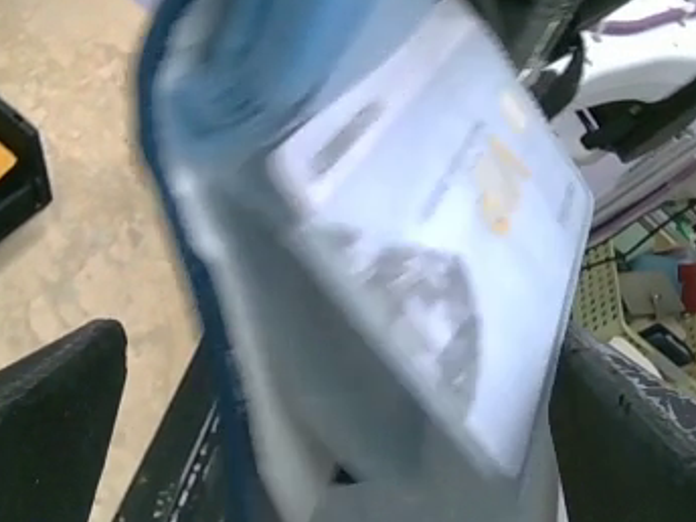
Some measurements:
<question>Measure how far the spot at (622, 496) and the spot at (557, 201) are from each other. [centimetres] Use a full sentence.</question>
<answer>The actual distance between the spot at (622, 496) and the spot at (557, 201) is close to 5.6 centimetres.</answer>
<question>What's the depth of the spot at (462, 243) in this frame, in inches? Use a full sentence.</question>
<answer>The z-distance from the camera to the spot at (462, 243) is 4.5 inches.</answer>
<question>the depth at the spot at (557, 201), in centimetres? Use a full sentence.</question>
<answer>From the viewpoint of this photo, the spot at (557, 201) is 14.1 centimetres away.</answer>
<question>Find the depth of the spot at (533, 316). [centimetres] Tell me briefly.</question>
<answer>The depth of the spot at (533, 316) is 12.1 centimetres.</answer>
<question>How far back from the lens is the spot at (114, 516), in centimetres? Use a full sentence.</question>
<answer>The camera is separated from the spot at (114, 516) by 57.5 centimetres.</answer>
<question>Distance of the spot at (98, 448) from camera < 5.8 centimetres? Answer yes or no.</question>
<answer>no</answer>
